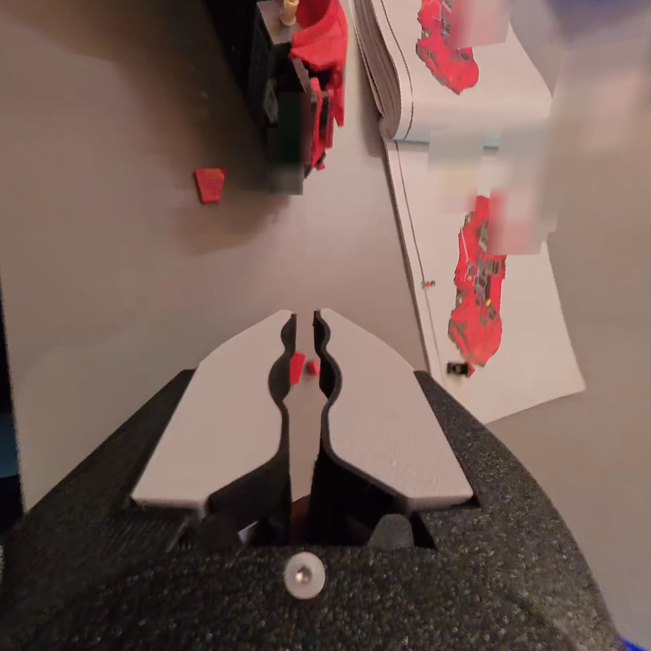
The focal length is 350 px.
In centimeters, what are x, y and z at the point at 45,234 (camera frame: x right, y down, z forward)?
(-11.7, -3.7, 14.1)

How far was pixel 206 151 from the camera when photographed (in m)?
0.17

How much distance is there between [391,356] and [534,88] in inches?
9.82

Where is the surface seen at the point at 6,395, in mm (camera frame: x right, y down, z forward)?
(-199, 45, 205)

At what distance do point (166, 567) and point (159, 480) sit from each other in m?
0.02

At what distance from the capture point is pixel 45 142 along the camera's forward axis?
0.14 m

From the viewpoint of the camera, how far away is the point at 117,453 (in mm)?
69

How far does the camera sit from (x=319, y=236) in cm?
19.2

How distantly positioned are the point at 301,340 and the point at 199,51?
15.5 cm

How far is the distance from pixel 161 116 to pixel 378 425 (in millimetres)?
175

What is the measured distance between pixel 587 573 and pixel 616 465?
28.4 cm

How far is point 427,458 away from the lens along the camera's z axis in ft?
0.24

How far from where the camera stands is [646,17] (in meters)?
0.36

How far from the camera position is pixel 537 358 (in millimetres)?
247

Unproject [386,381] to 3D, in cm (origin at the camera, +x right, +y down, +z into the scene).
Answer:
(1.6, 1.5, 9.2)

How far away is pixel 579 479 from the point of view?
0.25m

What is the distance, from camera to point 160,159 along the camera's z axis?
0.536ft
